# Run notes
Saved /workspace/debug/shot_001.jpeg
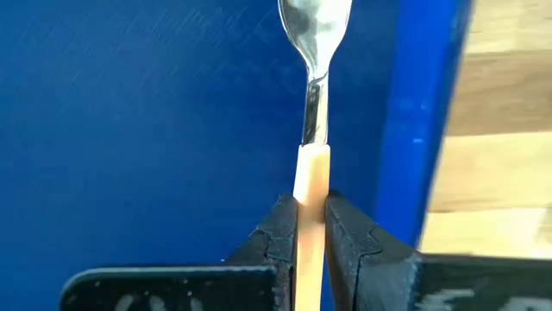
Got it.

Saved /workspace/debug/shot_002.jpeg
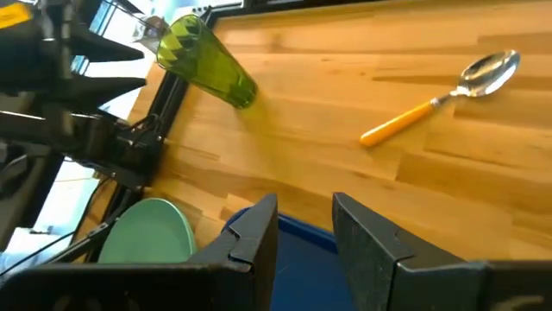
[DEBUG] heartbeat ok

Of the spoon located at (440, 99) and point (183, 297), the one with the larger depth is the spoon located at (440, 99).
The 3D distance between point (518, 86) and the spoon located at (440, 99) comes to 7.8 cm.
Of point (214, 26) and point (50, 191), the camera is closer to point (214, 26).
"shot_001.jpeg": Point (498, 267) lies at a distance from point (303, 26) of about 8.1 cm.
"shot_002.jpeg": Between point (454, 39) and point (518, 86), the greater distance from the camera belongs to point (454, 39).
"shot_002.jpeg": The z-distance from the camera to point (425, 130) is 34.9 cm.
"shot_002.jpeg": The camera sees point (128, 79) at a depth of 33.2 cm.
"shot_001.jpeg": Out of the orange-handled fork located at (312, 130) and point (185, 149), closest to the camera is the orange-handled fork located at (312, 130).
